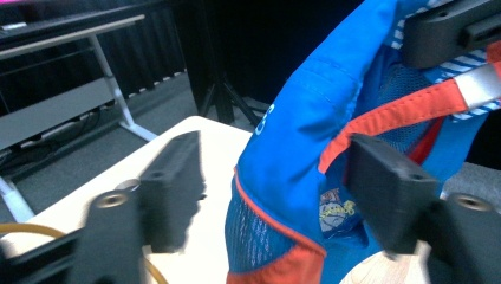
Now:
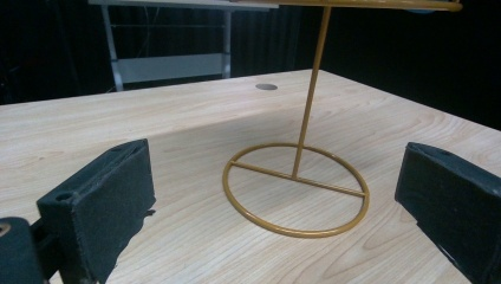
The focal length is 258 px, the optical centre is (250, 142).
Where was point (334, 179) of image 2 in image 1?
out of view
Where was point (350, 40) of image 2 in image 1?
[238, 32]
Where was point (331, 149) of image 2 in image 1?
out of view
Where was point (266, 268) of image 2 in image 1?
out of view
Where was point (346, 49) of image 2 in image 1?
[237, 41]
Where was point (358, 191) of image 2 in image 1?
out of view
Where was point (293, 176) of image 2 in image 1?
out of view
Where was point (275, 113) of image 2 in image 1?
hidden
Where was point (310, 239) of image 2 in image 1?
out of view
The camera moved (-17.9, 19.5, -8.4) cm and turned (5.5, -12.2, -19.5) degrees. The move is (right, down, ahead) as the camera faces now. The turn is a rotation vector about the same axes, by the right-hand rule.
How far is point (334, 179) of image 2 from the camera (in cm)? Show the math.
In image 1: out of view, so can't triangulate
Depth by eye ≈ 29.8 cm
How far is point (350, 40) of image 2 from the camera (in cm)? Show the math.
In image 1: (238, 32)
Lens distortion: small
Without the rotation = (238, 32) rotated by (-5.5, 12.2, 19.5) degrees = (325, 69)
Parallax in y = 69 - 40 = 29 px
Pixels from centre = 69 - 142 = -73 px
Depth = (focal length × move down - pixels from centre × move ahead) / parallax = (258 × 19.5 - (-73) × (-8.4)) / 29 = (5031 - 613.2) / 29 = 4417.8 / 29 = 152.3 cm
